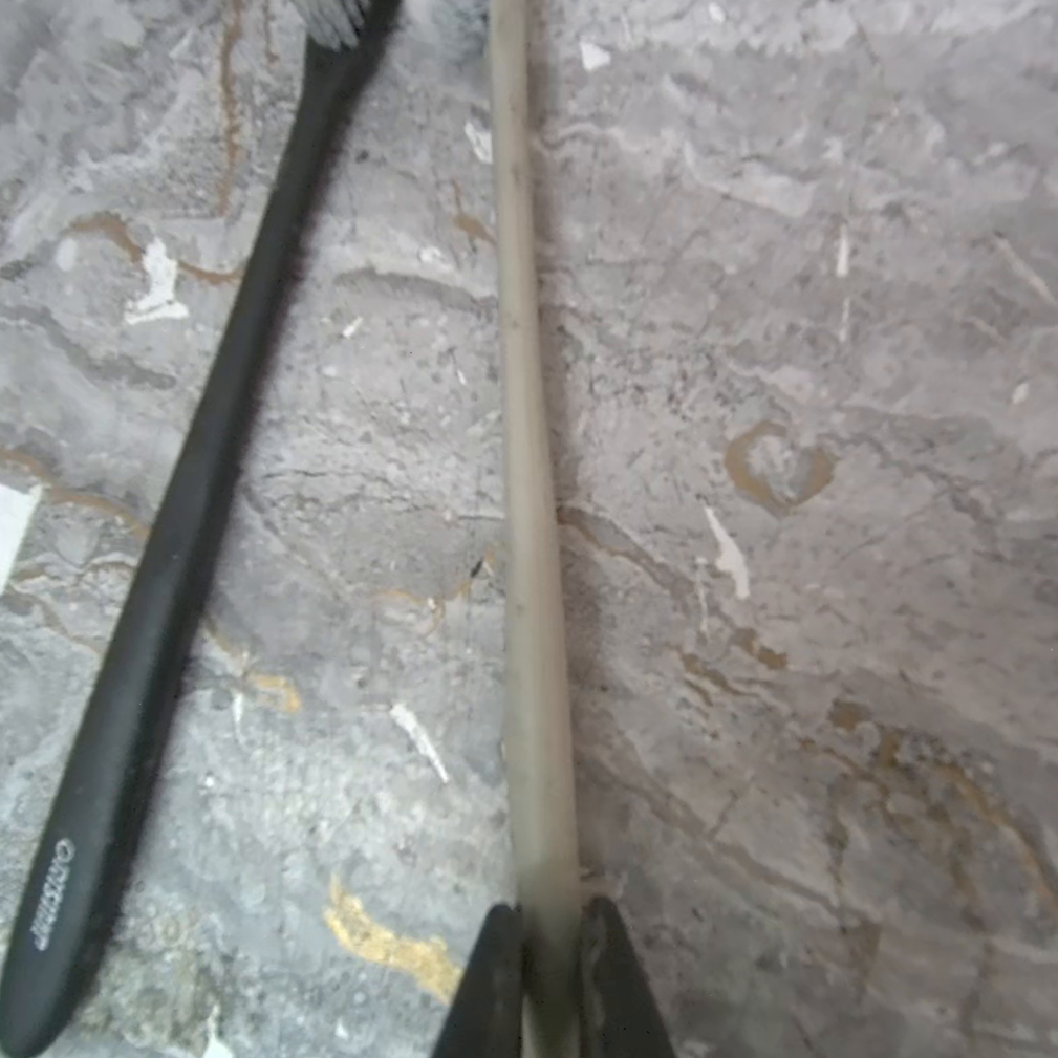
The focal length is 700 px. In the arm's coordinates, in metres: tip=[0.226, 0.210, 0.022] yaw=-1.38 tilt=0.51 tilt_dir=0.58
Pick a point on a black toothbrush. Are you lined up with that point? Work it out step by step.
Black toothbrush: pixel (85, 856)
Spot straight below the gripper: (580, 898)
Offset right in the image ~ -0.081 m
Offset up in the image ~ 0.002 m
Image right, in the arm's axes = (cos(yaw), sin(yaw)) = (cos(-1.38), sin(-1.38)) = (0.190, -0.982)
Image up, in the arm's axes = (-sin(yaw), cos(yaw)) = (0.982, 0.190)
Move = offset right * image right + offset up * image up = -0.081 * (0.190, -0.982) + 0.002 * (0.982, 0.190) = (-0.013, 0.080) m
Target = tip + move = (0.226, 0.210) + (-0.013, 0.080) = (0.213, 0.290) m
Distance to move = sqrt((-0.013)**2 + 0.080**2) = 0.081 m
Lined up (within 0.02 m)? 0.081 >= 0.02, so no
